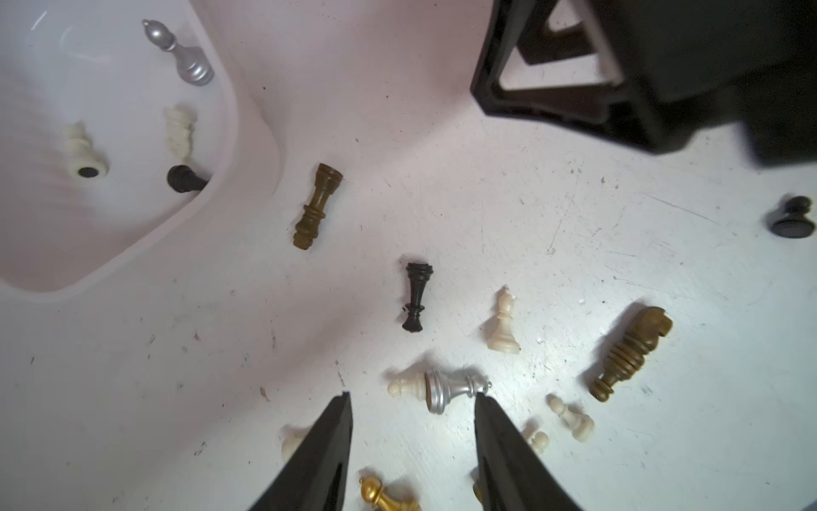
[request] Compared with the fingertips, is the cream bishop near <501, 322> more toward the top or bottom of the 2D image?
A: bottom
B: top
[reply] B
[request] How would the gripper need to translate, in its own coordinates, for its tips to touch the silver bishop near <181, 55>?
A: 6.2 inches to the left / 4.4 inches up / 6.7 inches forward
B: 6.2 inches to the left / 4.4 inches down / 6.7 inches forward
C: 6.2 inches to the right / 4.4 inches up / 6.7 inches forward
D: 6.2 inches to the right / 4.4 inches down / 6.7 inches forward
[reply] A
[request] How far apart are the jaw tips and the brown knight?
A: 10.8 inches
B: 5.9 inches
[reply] B
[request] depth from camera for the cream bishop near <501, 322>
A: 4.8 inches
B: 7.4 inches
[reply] B
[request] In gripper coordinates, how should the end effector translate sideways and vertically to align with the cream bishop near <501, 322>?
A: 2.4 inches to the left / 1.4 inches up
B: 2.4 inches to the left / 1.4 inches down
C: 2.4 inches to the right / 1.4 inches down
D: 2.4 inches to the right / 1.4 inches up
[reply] C
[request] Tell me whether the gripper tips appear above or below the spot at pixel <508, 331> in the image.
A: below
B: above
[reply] A
